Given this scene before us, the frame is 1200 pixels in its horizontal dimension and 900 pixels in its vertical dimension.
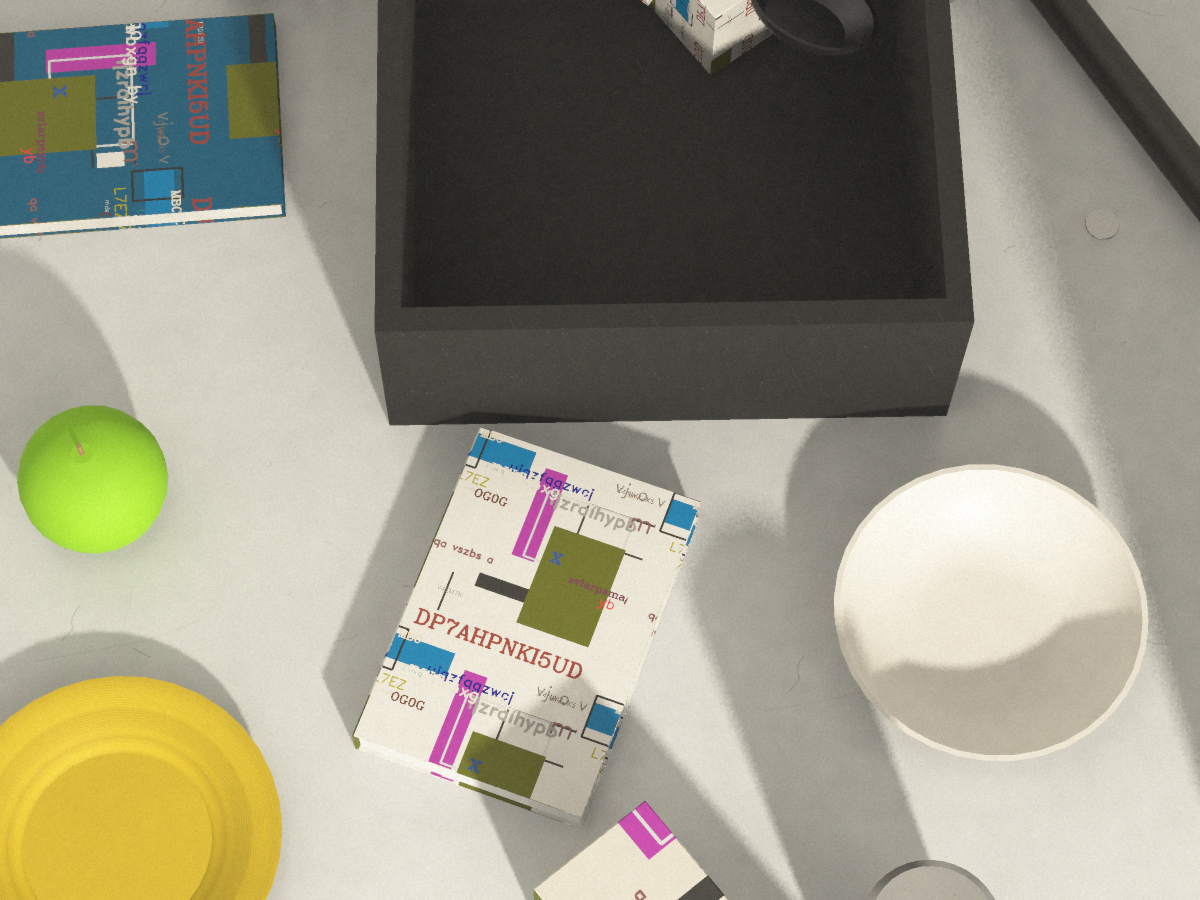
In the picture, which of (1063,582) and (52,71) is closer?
(1063,582)

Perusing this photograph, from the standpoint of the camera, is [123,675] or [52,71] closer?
[123,675]

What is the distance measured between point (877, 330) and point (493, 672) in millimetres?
261

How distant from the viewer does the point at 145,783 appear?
4.811ft

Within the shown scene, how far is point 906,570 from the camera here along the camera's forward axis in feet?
4.95

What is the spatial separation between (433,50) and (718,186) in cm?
18.2

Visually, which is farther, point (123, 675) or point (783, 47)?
point (783, 47)

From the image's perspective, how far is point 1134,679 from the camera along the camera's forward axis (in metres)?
1.46

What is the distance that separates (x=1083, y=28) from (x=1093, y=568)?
0.32 meters

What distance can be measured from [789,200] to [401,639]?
0.34m

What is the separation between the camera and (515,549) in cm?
149.5

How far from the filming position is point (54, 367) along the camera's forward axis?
1559 mm

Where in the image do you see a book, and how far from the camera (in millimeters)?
(528, 627), 1479 millimeters

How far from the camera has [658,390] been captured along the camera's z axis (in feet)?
4.96

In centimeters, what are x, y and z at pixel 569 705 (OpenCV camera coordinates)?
(-1.5, 13.0, 146.3)

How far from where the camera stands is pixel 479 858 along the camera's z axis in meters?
1.46

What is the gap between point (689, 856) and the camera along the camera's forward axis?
4.547ft

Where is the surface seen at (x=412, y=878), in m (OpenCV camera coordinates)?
(-0.095, 0.216, 1.453)
